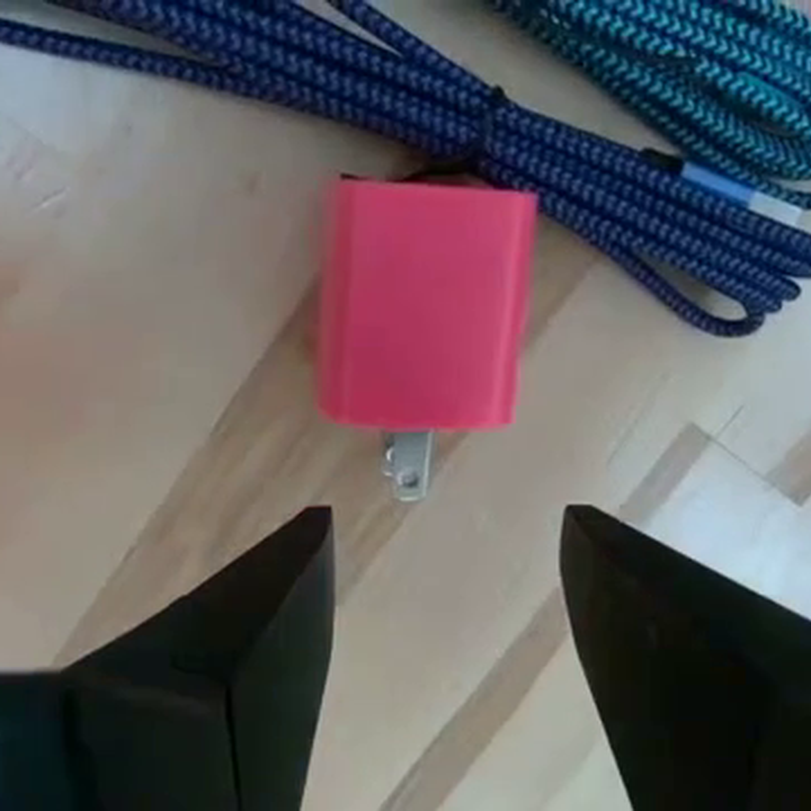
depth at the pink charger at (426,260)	11.4 centimetres
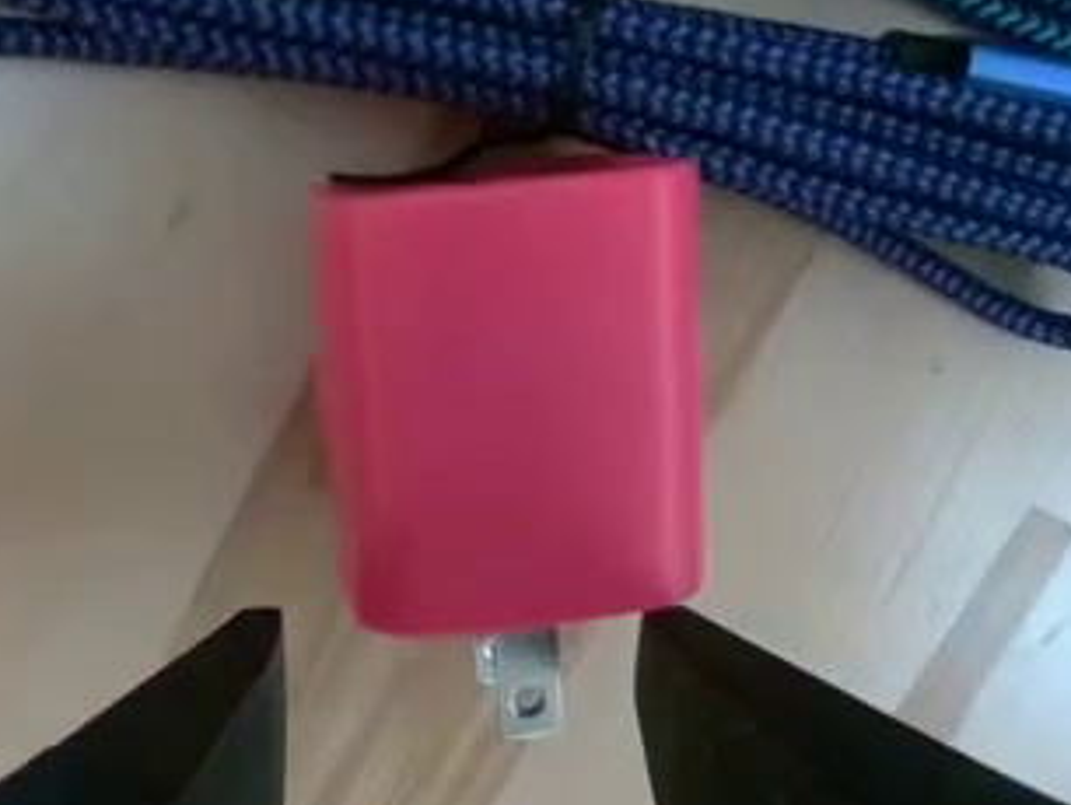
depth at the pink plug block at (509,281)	9.3 centimetres
